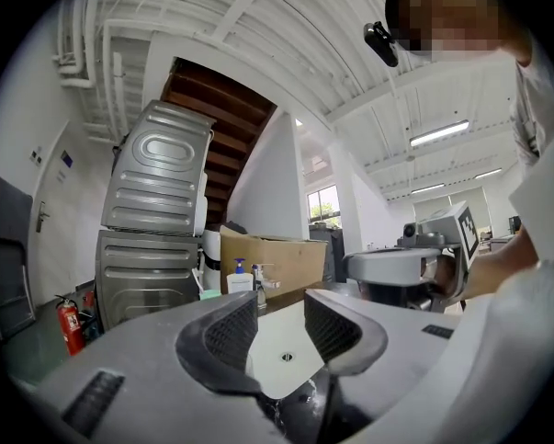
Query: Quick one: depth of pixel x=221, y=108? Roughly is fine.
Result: 4 ft
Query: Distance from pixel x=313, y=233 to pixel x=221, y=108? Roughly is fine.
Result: 6 ft
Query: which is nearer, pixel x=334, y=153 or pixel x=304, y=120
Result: pixel x=304, y=120
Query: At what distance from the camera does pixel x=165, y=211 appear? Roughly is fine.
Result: 2 ft
